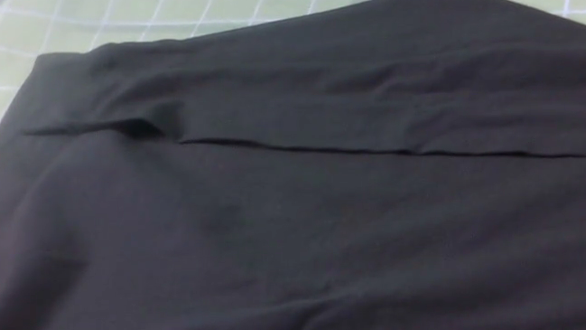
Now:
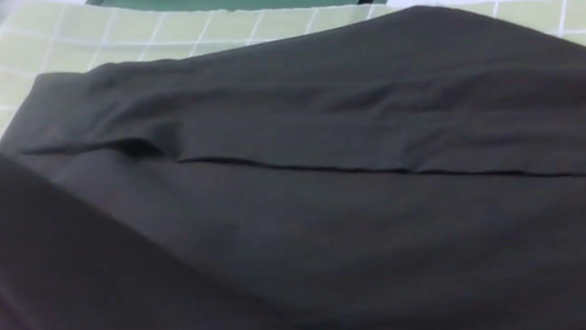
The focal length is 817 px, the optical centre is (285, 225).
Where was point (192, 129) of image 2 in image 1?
[195, 110]
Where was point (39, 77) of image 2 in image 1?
[39, 57]
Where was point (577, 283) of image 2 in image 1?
[580, 264]
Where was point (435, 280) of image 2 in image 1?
[438, 262]
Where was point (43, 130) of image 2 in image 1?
[44, 111]
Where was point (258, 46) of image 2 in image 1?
[260, 26]
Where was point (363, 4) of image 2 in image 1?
out of view
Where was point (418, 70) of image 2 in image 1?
[421, 51]
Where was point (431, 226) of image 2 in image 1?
[433, 207]
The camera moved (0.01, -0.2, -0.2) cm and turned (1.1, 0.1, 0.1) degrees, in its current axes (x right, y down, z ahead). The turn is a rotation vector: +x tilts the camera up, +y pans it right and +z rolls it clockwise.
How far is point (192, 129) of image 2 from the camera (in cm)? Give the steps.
In image 1: (195, 110)
Lens distortion: small
With the camera's turn undone = (195, 110) rotated by (-1.1, -0.1, -0.1) degrees = (194, 126)
Parallax in y = 126 - 129 = -3 px, too small to triangulate
Depth ≈ 59.9 cm
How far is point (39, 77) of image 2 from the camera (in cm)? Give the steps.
In image 1: (39, 57)
Lens distortion: small
With the camera's turn undone = (39, 57) rotated by (-1.1, -0.1, -0.1) degrees = (38, 74)
Parallax in y = 74 - 77 = -3 px, too small to triangulate
Depth ≈ 71.6 cm
